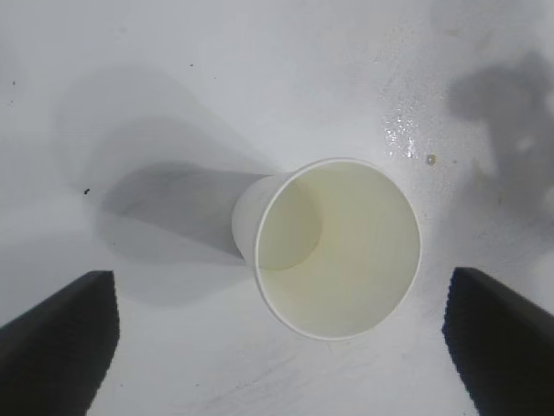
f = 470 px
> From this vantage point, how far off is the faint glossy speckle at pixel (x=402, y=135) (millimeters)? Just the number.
266
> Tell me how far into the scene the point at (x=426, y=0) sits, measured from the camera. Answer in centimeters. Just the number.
26.1
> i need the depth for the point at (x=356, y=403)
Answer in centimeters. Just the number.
27.3
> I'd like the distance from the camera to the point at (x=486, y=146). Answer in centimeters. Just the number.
28.6
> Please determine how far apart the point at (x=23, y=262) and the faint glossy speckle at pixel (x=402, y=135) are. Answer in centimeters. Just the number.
20.0
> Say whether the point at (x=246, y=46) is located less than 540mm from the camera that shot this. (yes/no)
yes
